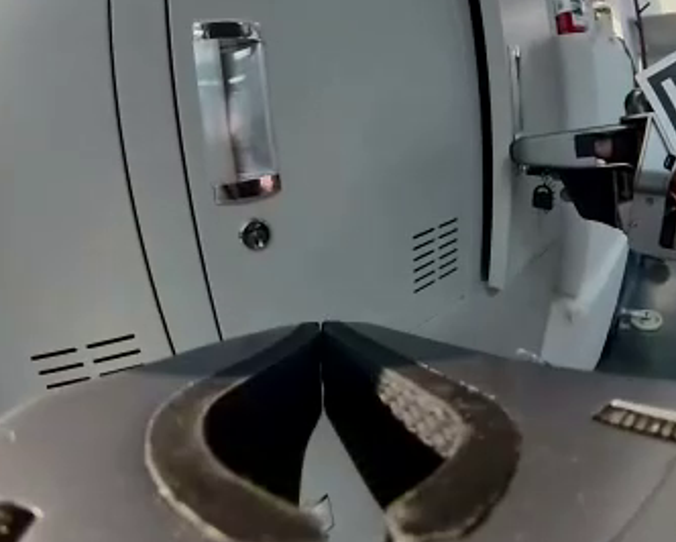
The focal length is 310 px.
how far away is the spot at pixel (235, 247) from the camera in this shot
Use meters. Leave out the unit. 0.187
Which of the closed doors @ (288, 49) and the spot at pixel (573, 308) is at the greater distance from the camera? spot at pixel (573, 308)
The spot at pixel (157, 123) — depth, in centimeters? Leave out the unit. 13.5
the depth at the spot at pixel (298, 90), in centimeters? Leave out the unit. 17.1
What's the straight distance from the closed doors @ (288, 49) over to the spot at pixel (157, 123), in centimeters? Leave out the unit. 9.4
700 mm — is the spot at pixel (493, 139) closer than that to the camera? Yes
